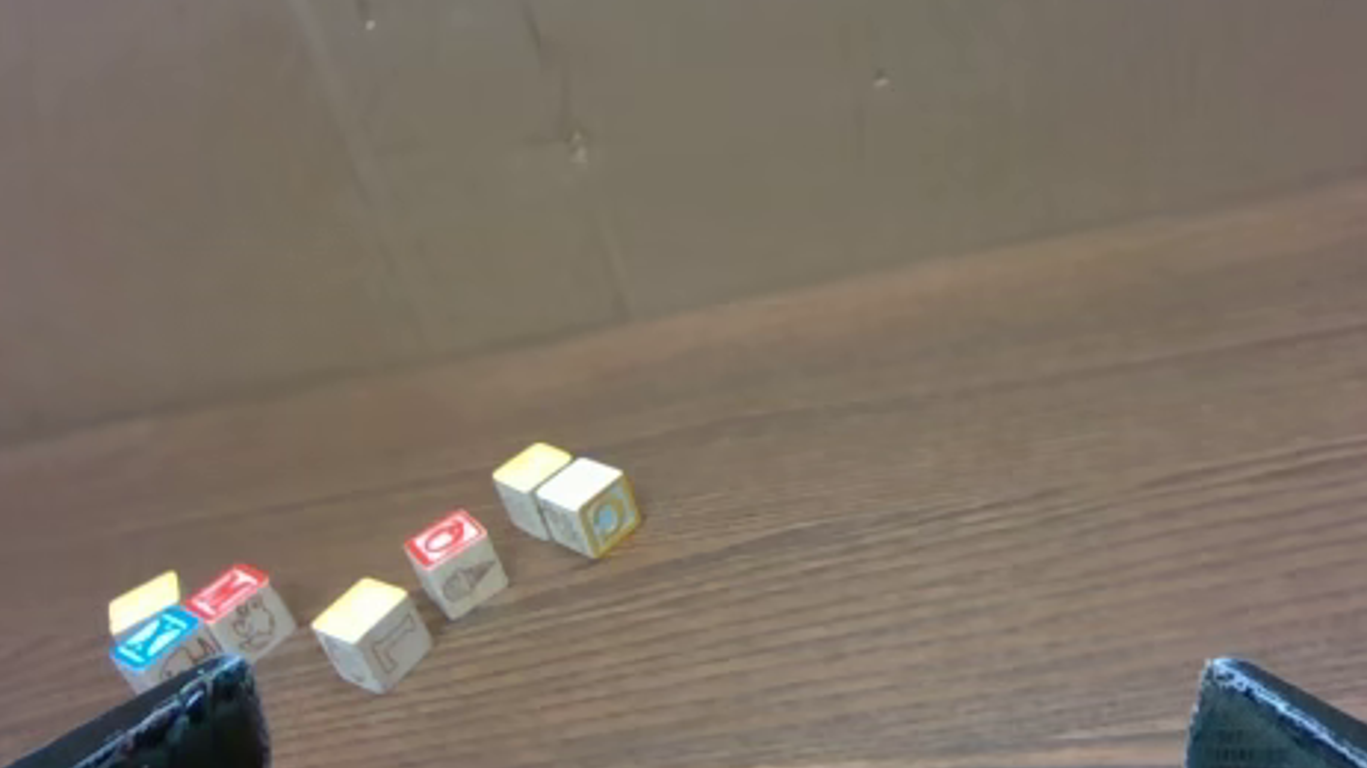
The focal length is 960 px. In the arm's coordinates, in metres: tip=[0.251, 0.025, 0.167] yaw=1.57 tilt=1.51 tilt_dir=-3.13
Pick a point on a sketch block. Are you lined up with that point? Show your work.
Sketch block: at (370, 630)
Going straight down, the gripper lands: below the picture
Offset right in the picture ≈ -0.185 m
Offset up in the picture ≈ 0.216 m
Picture right, in the arm's axes = (cos(yaw), sin(yaw)) = (cos(1.57), sin(1.57)) = (0.001, 1.000)
Picture up, in the arm's axes = (-sin(yaw), cos(yaw)) = (-1.000, 0.001)
Move = offset right × picture right + offset up × picture up = -0.185 × (0.001, 1.000) + 0.216 × (-1.000, 0.001) = (-0.216, -0.185) m
Goal = tip + move = (0.251, 0.025) + (-0.216, -0.185) = (0.035, -0.160) m
Length of the move = √((-0.216)² + (-0.185)²) = 0.284 m
Lined up (within 0.02 m)? 0.284 ≥ 0.02, so no
